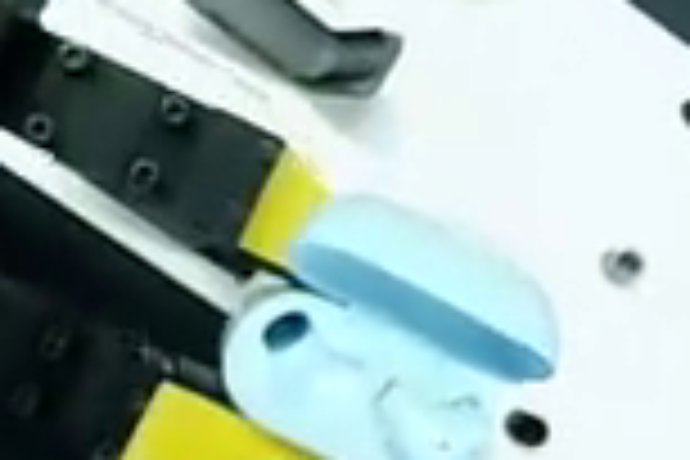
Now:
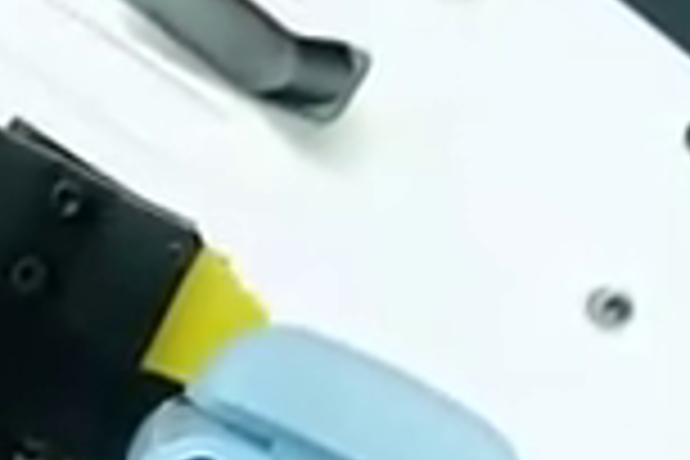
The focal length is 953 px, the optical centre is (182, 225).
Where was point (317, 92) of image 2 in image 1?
[358, 70]
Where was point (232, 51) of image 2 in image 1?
[280, 45]
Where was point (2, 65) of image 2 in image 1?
hidden
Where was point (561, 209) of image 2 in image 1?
[574, 178]
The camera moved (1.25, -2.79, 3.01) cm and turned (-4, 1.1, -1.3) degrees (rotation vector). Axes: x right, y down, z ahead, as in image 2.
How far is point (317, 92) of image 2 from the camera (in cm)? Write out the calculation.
In image 1: (358, 70)
Lens distortion: small
Without the rotation = (358, 70) rotated by (4, -1.1, 1.3) degrees = (346, 5)
Shift in y = 5 − 92 = -87 px
Pixels from centre = 5 − 225 = -220 px
Depth = (focal length × move down − pixels from centre × move ahead) ÷ shift = (953 × (-2.79) − (-220) × 3.01) ÷ (-87) = (-2658.87 − (-662.2)) ÷ (-87) = -1996.67 ÷ (-87) = 23.0 cm
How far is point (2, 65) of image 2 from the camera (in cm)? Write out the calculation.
In image 1: hidden, so can't triangulate
Depth ≈ 26.5 cm
